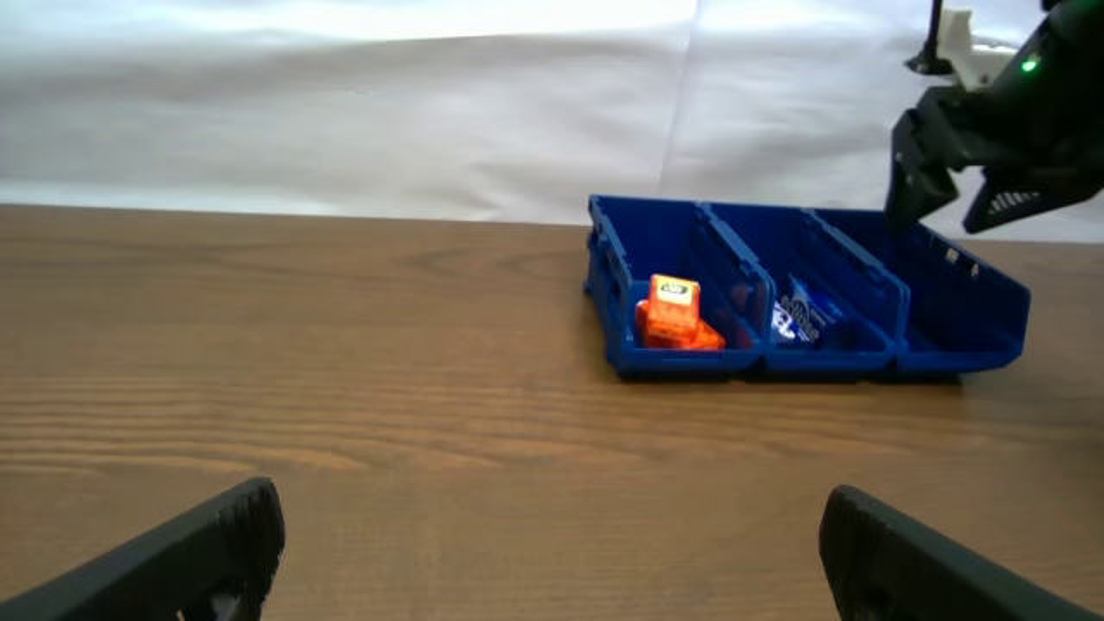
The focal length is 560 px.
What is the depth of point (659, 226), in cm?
49.2
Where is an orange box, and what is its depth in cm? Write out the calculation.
Position in the image: (677, 294)
Opposite edges: (650, 308), (697, 315)
Size in pixels = √((697 - 650)² + (315 - 308)²) = 48 px
Physical size ≈ 3.4 cm
Distance = focal length · physical size / size in pixels = 560 · 3.4 / 48 = 39.7 cm
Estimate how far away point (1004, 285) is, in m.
0.402
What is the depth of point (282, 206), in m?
0.583
